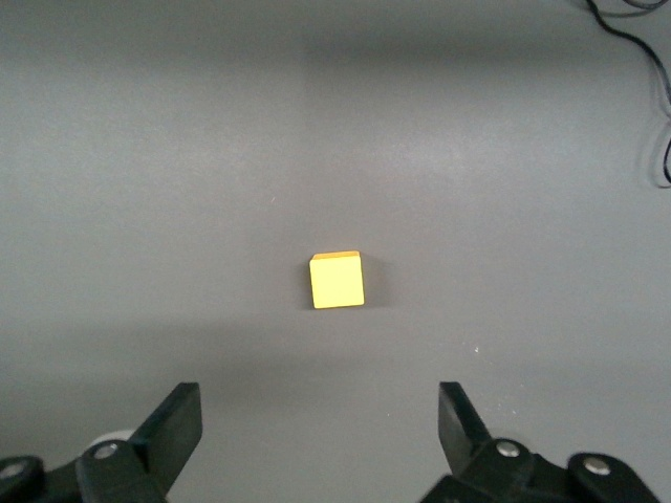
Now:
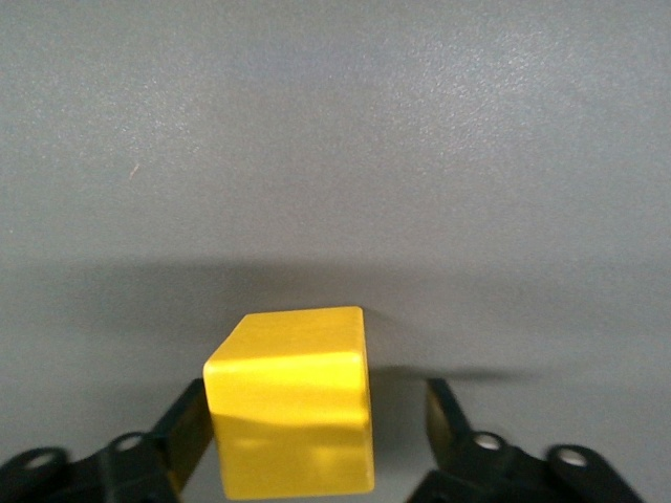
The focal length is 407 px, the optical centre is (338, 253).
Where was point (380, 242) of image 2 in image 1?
[363, 227]
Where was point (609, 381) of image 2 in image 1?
[451, 281]
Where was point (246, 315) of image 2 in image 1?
[313, 255]
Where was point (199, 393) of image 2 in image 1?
on the gripper
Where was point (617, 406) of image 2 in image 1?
[455, 290]
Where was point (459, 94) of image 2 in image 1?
[391, 173]
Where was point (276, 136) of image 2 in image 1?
[325, 188]
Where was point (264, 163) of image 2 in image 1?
[320, 198]
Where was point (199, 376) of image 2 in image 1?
[293, 280]
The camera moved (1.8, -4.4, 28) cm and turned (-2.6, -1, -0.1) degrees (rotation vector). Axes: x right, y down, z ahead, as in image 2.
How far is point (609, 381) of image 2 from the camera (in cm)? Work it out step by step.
Same point in image 1: (451, 281)
Lens distortion: small
Corrected for the turn = (451, 281) rotated by (2.6, 1, 0.1) degrees = (458, 263)
Shift in x = 458 − 609 = -151 px
Pixels from centre = 458 − 338 = 120 px
Depth = (focal length × move right − pixels from centre × move ahead) / shift = (407 × 1.8 − 120 × 28) / (-151) = (732.6 − 3360) / (-151) = -2627.4 / (-151) = 17.4 cm
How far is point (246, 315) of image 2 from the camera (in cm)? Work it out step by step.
Same point in image 1: (313, 255)
Lens distortion: small
Corrected for the turn = (313, 255) rotated by (2.6, 1, 0.1) degrees = (320, 236)
Shift in y = 236 − 315 = -79 px
Pixels from centre = 236 − 253 = -17 px
Depth = (focal length × move down − pixels from centre × move ahead) / shift = (407 × (-4.4) − (-17) × 28) / (-79) = (-1790.8 − (-476)) / (-79) = -1314.8 / (-79) = 16.6 cm
